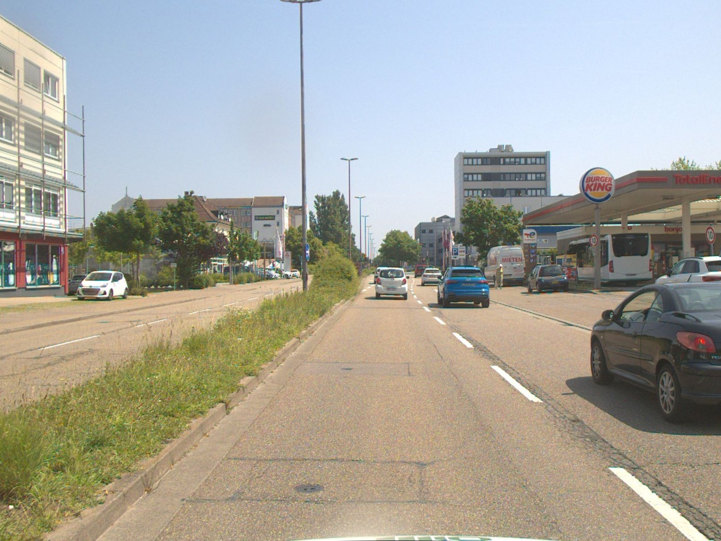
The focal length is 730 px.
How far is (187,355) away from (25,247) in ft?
113

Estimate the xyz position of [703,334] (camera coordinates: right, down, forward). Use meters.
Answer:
(3.23, 0.57, 6.72)

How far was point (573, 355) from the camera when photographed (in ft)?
43.1

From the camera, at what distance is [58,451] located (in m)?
4.56

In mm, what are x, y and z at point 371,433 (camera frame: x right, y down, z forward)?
(101, 1484, 6942)

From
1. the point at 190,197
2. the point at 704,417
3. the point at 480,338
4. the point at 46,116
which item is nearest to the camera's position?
the point at 704,417

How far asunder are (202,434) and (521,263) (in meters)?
46.1

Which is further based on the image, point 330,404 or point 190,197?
point 190,197

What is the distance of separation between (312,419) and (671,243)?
68686 mm

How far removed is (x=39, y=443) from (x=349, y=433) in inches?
127

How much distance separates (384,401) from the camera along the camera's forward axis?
8599 mm

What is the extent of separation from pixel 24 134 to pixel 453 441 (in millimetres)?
40777

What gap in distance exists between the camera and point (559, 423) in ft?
24.2

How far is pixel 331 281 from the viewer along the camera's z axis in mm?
35328

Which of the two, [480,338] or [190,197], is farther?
[190,197]

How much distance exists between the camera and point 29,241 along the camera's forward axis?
40.5m

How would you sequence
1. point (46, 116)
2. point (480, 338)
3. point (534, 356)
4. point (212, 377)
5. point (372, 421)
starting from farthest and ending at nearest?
point (46, 116)
point (480, 338)
point (534, 356)
point (212, 377)
point (372, 421)

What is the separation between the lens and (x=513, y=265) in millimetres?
50622

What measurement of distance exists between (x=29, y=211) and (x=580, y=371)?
38.3m

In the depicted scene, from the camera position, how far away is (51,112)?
1760 inches

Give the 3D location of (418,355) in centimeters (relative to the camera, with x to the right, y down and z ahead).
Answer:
(105, 147, 1315)

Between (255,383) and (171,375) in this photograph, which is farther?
(255,383)

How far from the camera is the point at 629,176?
37.8m
